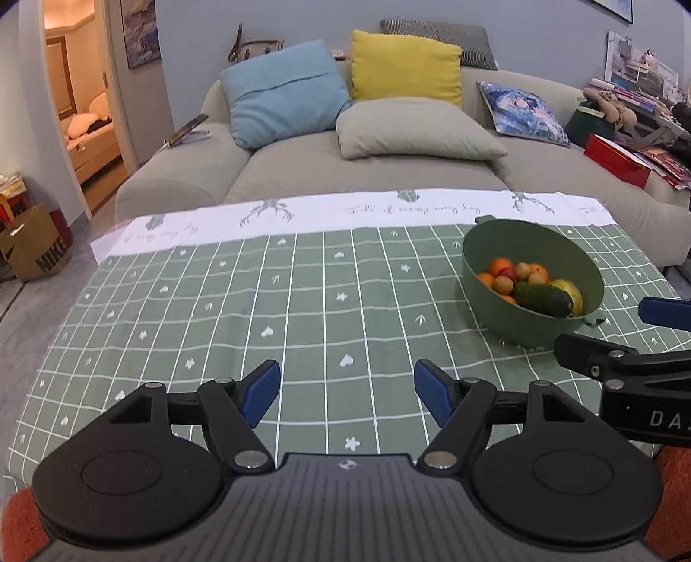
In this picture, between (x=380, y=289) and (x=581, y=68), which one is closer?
(x=380, y=289)

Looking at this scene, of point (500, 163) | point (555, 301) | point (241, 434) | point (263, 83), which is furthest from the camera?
point (263, 83)

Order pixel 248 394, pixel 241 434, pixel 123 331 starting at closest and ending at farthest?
pixel 241 434
pixel 248 394
pixel 123 331

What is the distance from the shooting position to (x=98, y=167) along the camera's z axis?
247.3cm

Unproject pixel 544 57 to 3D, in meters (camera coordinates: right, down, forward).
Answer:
(1.008, -1.179, 1.083)

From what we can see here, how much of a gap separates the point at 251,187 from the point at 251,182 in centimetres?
3.8

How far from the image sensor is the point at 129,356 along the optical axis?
356 mm

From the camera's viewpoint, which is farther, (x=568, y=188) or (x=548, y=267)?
(x=568, y=188)

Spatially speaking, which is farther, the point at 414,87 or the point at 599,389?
the point at 414,87

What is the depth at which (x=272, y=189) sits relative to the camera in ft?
2.33

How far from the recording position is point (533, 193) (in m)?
0.66

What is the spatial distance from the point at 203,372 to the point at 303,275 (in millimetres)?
199

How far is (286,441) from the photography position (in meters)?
0.28

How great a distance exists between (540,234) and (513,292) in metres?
0.12

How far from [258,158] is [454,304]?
2.494 feet

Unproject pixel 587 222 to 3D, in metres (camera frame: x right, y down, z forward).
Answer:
(0.539, -0.149, 0.563)

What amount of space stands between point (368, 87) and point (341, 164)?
0.50m

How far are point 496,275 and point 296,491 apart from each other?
395 millimetres

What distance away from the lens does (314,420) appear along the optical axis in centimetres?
29.7

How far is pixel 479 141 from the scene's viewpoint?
2.454 feet

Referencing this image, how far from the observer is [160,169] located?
2.353 ft

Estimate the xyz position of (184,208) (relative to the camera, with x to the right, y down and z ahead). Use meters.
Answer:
(-0.401, -0.198, 0.706)

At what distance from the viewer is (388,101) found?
0.93 m
